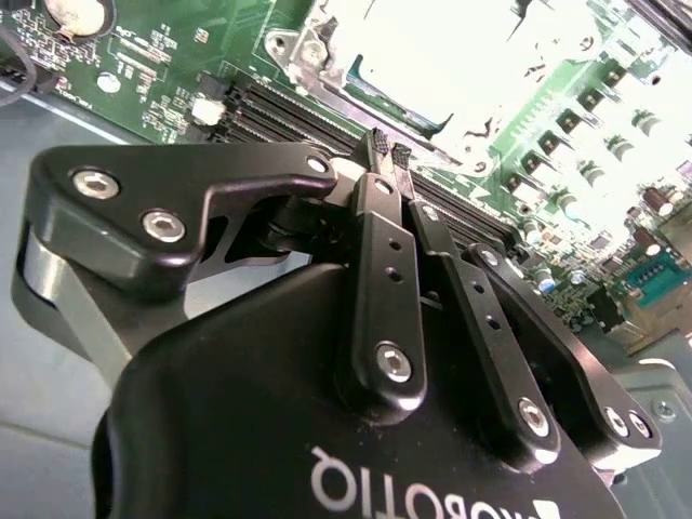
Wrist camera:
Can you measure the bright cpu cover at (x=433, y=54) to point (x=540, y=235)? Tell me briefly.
Going straight from the bright cpu cover at (x=433, y=54) to point (x=540, y=235) covers 0.10 m.
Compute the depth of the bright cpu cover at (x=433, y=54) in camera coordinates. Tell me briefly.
From the viewpoint of this photo, the bright cpu cover at (x=433, y=54) is 0.15 m away.
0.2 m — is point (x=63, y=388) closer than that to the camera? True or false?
true
